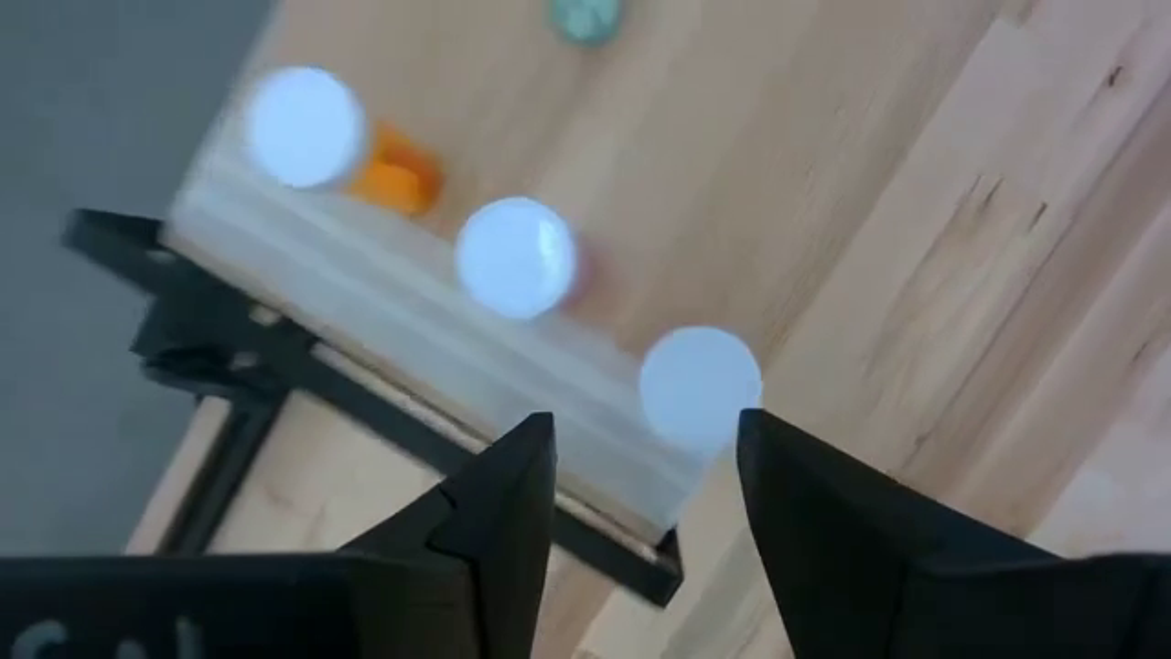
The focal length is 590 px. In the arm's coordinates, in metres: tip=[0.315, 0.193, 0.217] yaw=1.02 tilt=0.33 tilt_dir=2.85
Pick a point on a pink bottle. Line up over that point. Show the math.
Pink bottle: pixel (520, 257)
Where the gripper would land: (647, 388)
Gap right in the picture ≈ -0.026 m
Gap up in the picture ≈ 0.035 m
Picture right, in the arm's axes = (cos(yaw), sin(yaw)) = (cos(1.02), sin(1.02)) = (0.523, 0.852)
Picture up, in the arm's axes = (-sin(yaw), cos(yaw)) = (-0.852, 0.523)
Move = gap right * picture right + gap up * picture up = -0.026 * (0.523, 0.852) + 0.035 * (-0.852, 0.523) = (-0.043, -0.004) m
New position = tip + move = (0.315, 0.193) + (-0.043, -0.004) = (0.272, 0.189) m
Distance to move = sqrt((-0.043)^2 + (-0.004)^2) = 0.043 m
Lined up already (within 0.02 m)? 0.043 >= 0.02, so no
